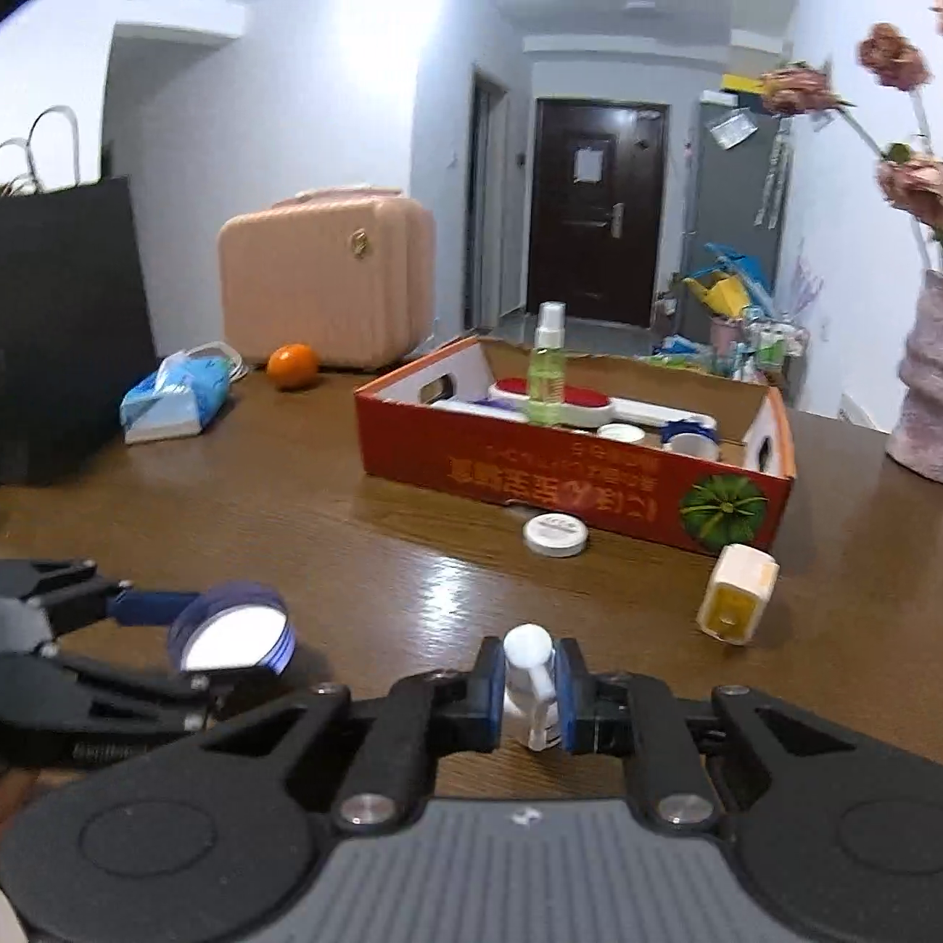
> Estimate the true distance between the small round tin at pixel (555, 535) and the red box at pixel (571, 472). A rough figure will do.
4 centimetres
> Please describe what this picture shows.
A gripper holds a small white object above a brown wooden table bearing a cardboard box, a pink case, an orange fruit and other household items, with a room and doorway behind.
> What width must the gripper clear to close on the small round tin at pixel (555, 535)? A rough figure will do.
4 centimetres
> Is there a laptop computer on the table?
No, there is no laptop computer on the table.
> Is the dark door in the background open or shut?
Shut
